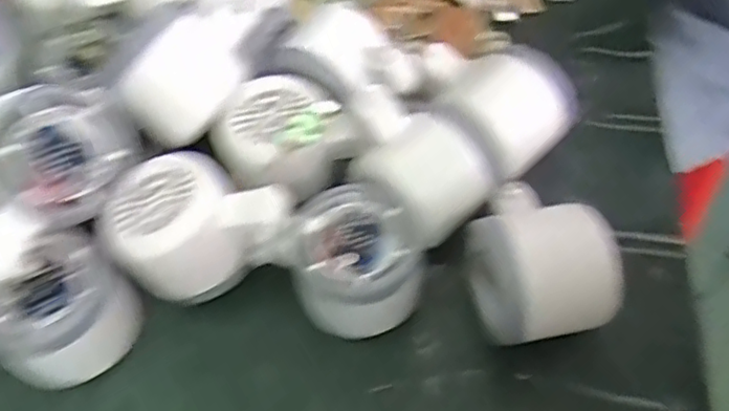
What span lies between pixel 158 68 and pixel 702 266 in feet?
3.591

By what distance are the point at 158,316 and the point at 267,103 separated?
123 mm

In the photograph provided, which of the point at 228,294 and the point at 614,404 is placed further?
the point at 228,294

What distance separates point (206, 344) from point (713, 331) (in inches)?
47.27

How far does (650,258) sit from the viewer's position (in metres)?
0.349

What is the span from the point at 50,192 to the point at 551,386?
0.241 metres

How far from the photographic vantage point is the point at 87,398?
0.321m

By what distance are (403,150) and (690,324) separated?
0.160 metres

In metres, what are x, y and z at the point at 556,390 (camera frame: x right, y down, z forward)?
(0.090, 0.086, 0.312)

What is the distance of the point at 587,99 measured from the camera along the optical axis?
0.430m

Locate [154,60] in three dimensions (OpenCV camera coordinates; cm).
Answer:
(-10.2, -7.0, 32.4)

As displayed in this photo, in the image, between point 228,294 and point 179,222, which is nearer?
point 179,222

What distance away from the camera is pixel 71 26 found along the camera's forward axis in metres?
0.363

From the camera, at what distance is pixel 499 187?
1.107 ft

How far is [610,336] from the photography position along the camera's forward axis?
0.319 m

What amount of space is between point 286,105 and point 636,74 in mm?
216

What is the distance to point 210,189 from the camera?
311 mm

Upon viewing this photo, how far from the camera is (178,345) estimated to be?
13.17 inches

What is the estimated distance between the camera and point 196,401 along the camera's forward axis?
0.320 meters

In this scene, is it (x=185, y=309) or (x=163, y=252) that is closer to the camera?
(x=163, y=252)

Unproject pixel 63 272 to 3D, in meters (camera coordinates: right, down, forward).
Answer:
(-0.136, 0.030, 0.302)
